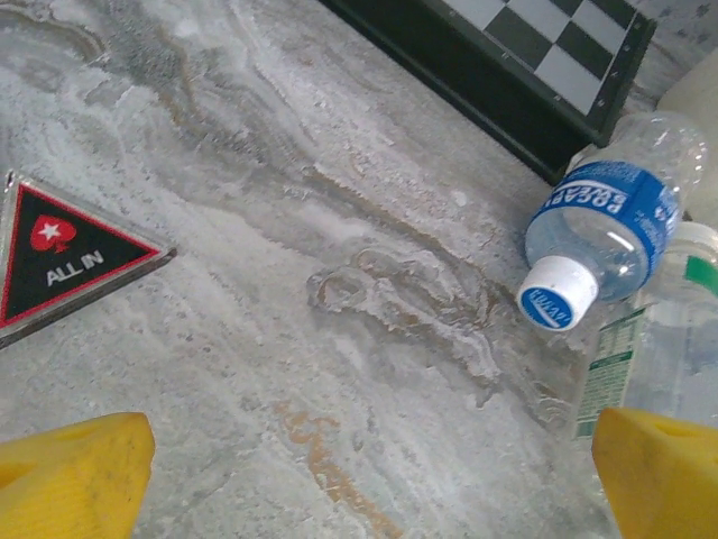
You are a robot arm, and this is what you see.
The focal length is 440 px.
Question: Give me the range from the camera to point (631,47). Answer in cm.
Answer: 31.5 centimetres

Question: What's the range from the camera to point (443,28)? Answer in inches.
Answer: 10.0 inches

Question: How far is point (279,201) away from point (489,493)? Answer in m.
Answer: 0.165 metres

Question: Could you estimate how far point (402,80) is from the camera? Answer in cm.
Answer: 27.8 centimetres

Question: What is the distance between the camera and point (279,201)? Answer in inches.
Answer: 8.5 inches

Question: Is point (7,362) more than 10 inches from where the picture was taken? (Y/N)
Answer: N

